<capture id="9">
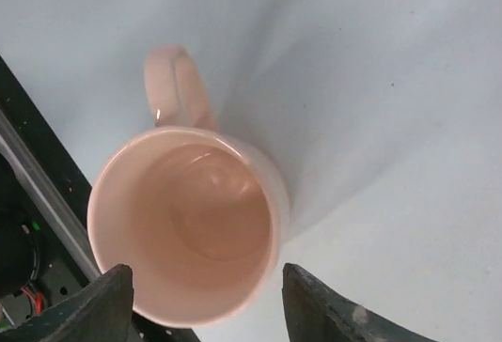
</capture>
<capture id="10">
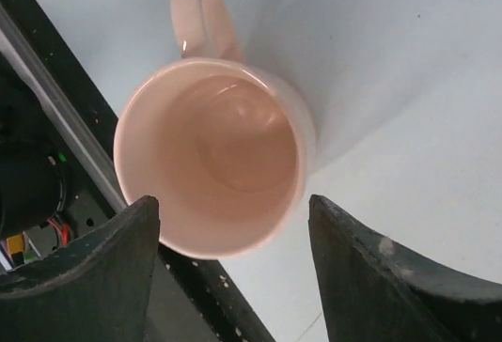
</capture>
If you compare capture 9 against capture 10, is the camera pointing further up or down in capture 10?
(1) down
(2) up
1
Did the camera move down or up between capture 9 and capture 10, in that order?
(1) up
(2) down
2
